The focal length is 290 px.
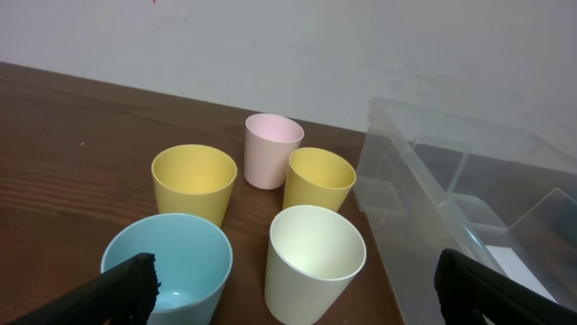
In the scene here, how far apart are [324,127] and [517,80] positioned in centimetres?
39.1

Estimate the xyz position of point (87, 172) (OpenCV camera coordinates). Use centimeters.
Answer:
(-23.8, 1.1, 34.1)

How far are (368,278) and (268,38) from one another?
42.1 cm

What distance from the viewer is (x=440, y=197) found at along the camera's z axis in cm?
20.6

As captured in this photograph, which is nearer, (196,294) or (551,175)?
(196,294)

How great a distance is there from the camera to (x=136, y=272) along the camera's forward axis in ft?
0.271

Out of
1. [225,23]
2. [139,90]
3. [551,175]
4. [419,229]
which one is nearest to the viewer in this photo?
[419,229]

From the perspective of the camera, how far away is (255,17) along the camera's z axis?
499 millimetres

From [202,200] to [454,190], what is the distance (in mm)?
417

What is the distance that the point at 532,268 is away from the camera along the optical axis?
0.372 metres

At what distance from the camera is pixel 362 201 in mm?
394

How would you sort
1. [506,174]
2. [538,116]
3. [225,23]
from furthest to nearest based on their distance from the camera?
[538,116], [225,23], [506,174]

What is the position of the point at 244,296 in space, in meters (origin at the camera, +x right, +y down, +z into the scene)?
(-0.041, 0.119, 0.260)

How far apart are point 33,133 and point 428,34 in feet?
2.073

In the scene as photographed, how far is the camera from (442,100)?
0.592 meters

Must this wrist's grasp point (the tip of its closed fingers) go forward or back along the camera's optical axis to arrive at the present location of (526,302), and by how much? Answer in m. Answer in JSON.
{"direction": "back", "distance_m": 0.032}

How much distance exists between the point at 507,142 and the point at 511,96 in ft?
0.755

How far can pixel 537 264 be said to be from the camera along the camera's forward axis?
0.373 m

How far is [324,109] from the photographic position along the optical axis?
1.957 ft

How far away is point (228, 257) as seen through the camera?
19.8 centimetres

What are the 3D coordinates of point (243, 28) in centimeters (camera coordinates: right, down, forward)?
(-8.1, -23.4, 50.8)

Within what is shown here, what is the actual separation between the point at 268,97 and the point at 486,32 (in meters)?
0.416

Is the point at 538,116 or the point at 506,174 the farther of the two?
the point at 538,116

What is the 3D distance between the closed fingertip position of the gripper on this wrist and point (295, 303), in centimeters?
14.5

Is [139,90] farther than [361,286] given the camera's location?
Yes

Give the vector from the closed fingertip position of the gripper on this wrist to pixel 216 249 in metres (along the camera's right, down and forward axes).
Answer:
(-0.052, 0.029, 0.116)

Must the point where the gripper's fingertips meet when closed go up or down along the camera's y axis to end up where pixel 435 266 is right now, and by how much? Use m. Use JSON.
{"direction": "down", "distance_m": 0.042}
